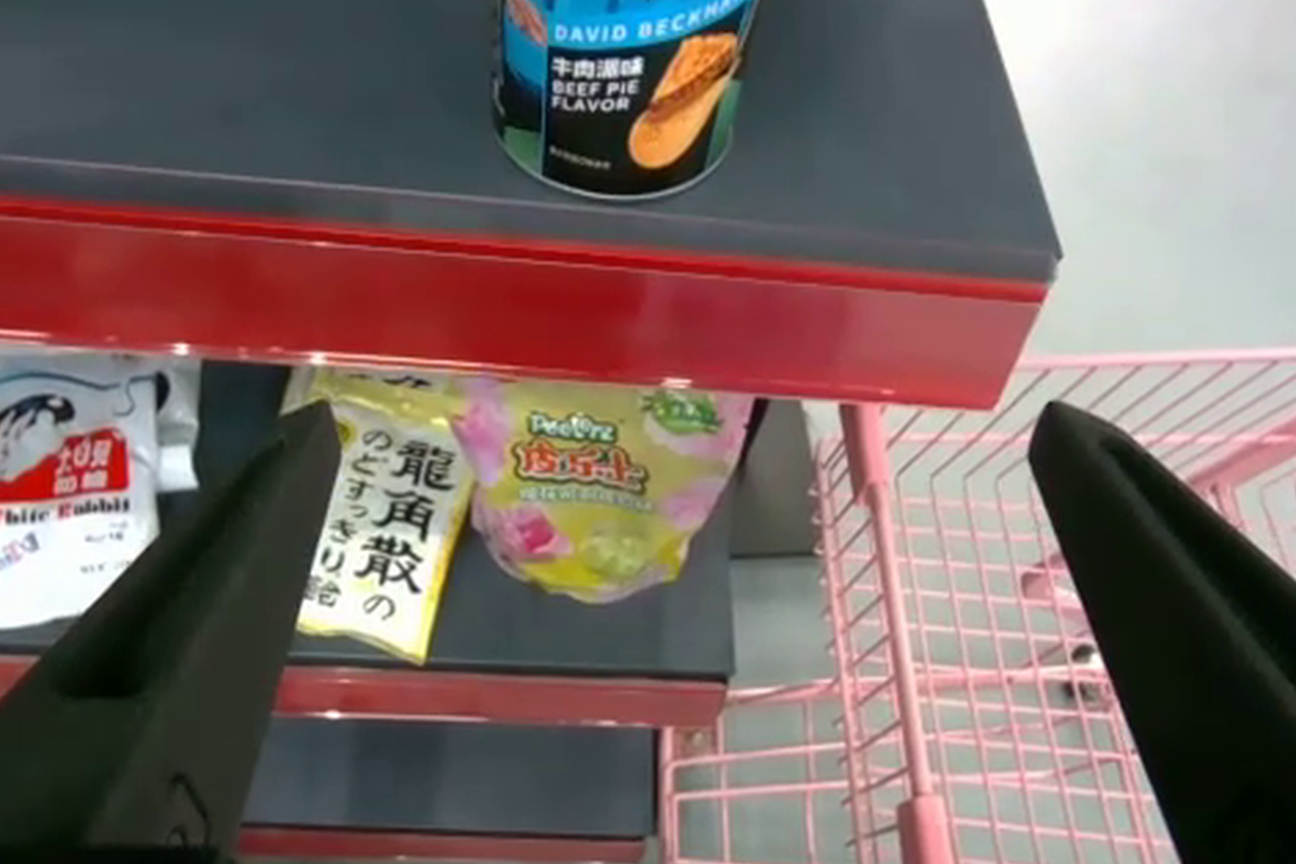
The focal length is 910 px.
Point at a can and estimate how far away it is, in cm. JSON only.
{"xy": [623, 39], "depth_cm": 19.4}
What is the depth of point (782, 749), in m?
0.99
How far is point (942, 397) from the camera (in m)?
0.26
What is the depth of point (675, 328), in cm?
24.6
